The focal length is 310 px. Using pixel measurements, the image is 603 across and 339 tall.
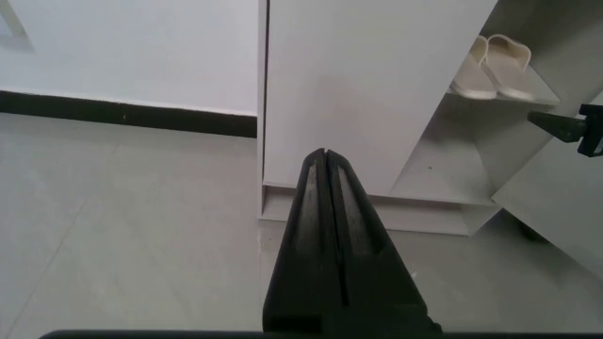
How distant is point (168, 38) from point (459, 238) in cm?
74.2

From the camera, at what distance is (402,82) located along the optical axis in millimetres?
383

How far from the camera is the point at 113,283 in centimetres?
53.4

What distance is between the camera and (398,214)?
69.0 centimetres

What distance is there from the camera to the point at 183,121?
0.721 metres

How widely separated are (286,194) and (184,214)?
0.213m

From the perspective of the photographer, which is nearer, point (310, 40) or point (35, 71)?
point (310, 40)

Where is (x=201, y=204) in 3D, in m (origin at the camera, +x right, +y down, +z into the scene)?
(-0.206, 0.068, 0.645)

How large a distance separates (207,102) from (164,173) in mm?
184

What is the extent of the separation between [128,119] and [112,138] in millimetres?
59

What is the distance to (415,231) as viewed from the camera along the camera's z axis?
682 mm

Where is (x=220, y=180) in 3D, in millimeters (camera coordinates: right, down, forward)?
(-177, 18, 684)

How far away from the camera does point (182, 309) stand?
1.716 feet

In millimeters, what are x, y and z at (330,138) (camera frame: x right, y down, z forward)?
(45, -50, 459)

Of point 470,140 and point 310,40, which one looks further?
point 470,140

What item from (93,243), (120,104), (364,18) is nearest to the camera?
(364,18)

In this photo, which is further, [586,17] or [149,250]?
[149,250]

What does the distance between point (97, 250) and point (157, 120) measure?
30.8 centimetres

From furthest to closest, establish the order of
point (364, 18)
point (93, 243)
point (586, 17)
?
1. point (93, 243)
2. point (586, 17)
3. point (364, 18)

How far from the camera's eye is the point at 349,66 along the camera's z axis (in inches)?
14.60

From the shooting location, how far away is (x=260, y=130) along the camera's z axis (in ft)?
1.472

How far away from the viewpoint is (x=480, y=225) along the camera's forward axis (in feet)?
2.115

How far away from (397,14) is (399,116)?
0.448ft
